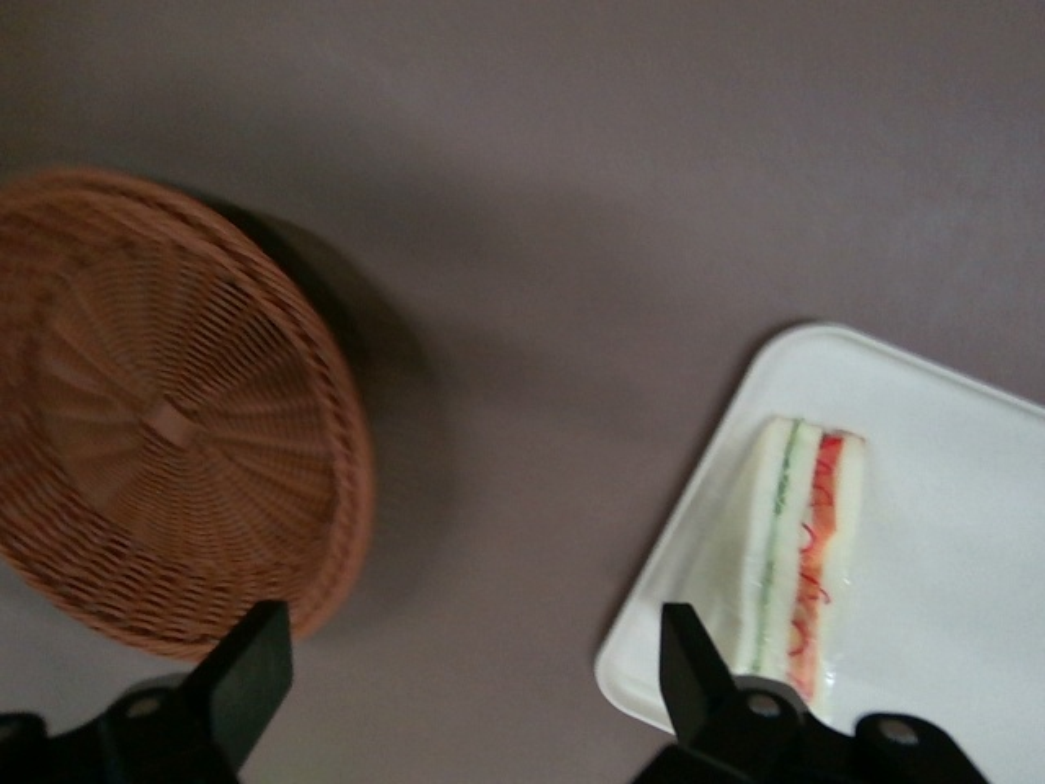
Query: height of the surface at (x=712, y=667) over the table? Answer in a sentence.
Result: It's 23.3 cm up.
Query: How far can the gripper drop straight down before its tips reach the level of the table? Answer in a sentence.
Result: The tips are 19.8 cm up.
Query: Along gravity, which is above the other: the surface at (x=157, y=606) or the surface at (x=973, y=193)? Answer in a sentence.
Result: The surface at (x=157, y=606) is higher.
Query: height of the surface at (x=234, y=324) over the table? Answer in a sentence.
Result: Its height is 1.6 cm.
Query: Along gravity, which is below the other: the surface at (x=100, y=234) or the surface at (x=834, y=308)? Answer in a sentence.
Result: The surface at (x=834, y=308) is lower.
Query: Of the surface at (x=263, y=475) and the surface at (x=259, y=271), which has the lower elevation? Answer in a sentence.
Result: The surface at (x=263, y=475) is lower.
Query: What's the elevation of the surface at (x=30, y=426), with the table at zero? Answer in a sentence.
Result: Its height is 1.8 cm.
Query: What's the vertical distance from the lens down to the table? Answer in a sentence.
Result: The camera is at 33.2 cm.
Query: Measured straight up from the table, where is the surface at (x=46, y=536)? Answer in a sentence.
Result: It's 3.6 cm up.
